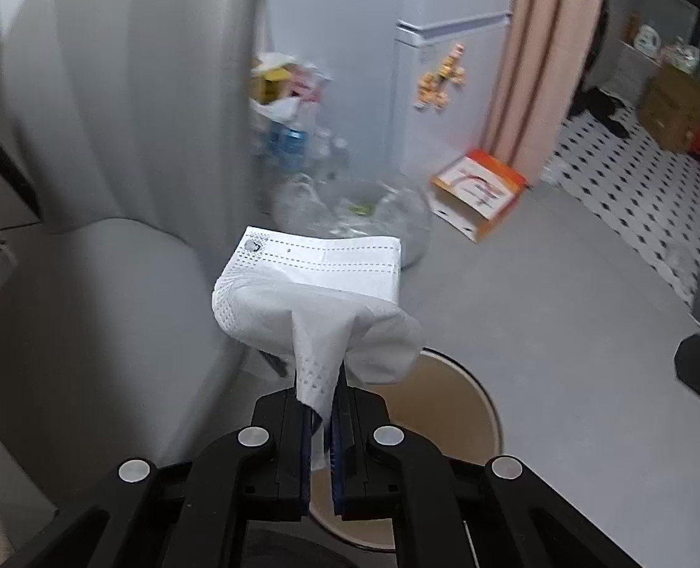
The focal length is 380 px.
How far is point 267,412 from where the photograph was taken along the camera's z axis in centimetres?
9.0

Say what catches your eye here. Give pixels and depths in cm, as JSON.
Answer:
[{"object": "crumpled tissue", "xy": [316, 298], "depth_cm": 12.6}]

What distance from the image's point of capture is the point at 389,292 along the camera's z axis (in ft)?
0.453

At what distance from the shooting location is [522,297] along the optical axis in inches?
38.67

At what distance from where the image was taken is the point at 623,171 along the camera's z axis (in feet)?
4.502

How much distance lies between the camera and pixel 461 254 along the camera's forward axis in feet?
3.457

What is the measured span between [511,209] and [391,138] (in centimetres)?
52.2

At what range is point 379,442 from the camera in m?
0.076

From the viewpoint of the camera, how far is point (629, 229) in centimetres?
116.1

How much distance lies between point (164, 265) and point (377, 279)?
1.387 feet

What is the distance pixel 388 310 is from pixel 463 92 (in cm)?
95.8

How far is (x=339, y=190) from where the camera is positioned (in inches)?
36.46

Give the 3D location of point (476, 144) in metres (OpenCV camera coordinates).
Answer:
(0.428, -0.454, 1.165)

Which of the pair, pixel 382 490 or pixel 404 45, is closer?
pixel 382 490

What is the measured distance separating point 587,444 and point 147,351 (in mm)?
961

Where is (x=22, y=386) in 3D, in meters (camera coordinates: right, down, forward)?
(-0.431, 0.146, 0.357)

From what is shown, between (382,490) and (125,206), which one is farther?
(125,206)

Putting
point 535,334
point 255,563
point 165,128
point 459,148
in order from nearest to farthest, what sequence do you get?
point 255,563, point 165,128, point 535,334, point 459,148
